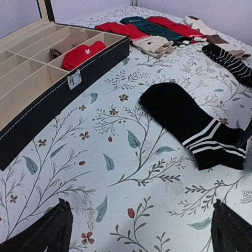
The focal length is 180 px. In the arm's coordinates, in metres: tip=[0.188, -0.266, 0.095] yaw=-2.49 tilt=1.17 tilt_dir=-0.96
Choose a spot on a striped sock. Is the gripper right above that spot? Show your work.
Striped sock: pixel (234, 63)
Going straight down, the gripper lands at: (134, 231)
Gap right in the picture ~ 0.244 m
Gap up in the picture ~ 0.353 m
Picture right, in the arm's axes = (cos(yaw), sin(yaw)) = (cos(-2.49), sin(-2.49)) = (-0.795, -0.606)
Picture up, in the arm's axes = (-sin(yaw), cos(yaw)) = (0.606, -0.795)
Move = gap right * picture right + gap up * picture up = 0.244 * (-0.795, -0.606) + 0.353 * (0.606, -0.795) = (0.020, -0.428) m
New position = tip + move = (0.188, -0.266) + (0.020, -0.428) = (0.208, -0.694) m
Length of the move = sqrt(0.020**2 + (-0.428)**2) = 0.428 m
Lined up (within 0.02 m)? 0.428 >= 0.02, so no
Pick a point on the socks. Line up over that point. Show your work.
Socks: pixel (189, 123)
Going straight down, the gripper lands at: (134, 231)
Gap right in the picture ~ 0.076 m
Gap up in the picture ~ 0.143 m
Picture right, in the arm's axes = (cos(yaw), sin(yaw)) = (cos(-2.49), sin(-2.49)) = (-0.795, -0.606)
Picture up, in the arm's axes = (-sin(yaw), cos(yaw)) = (0.606, -0.795)
Move = gap right * picture right + gap up * picture up = 0.076 * (-0.795, -0.606) + 0.143 * (0.606, -0.795) = (0.026, -0.160) m
New position = tip + move = (0.188, -0.266) + (0.026, -0.160) = (0.214, -0.426) m
Length of the move = sqrt(0.026**2 + (-0.160)**2) = 0.162 m
Lined up before moving (within 0.02 m)? 0.162 >= 0.02, so no
